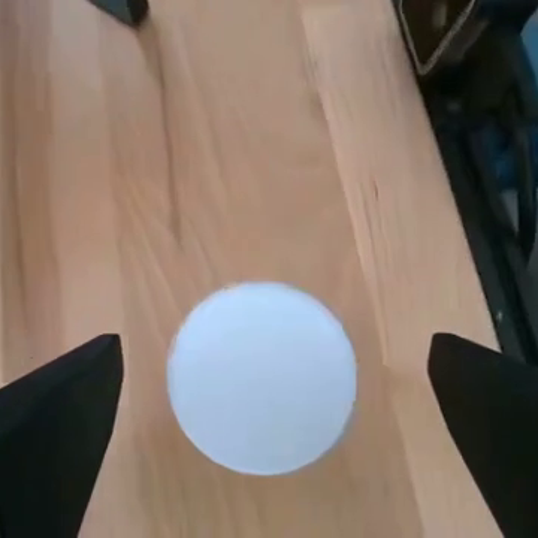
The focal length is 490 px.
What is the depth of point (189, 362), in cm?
11.4
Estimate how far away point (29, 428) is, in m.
0.069
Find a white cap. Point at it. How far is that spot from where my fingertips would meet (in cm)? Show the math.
Where the fingertips would meet: at (272, 357), depth: about 11.0 cm
White cap: at (262, 365), depth: about 11.3 cm
Ahead = object depth - fingertip depth = 11.3 - 11.0 = 0.3 cm
Right of the fingertips: about -0.2 cm
Down from the fingertips: about 0.2 cm
Total distance = sqrt(ahead^2 + right^2 + down^2) = sqrt(0.3^2 + (-0.2)^2 + 0.2^2) = 0.4 cm
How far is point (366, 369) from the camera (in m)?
0.178
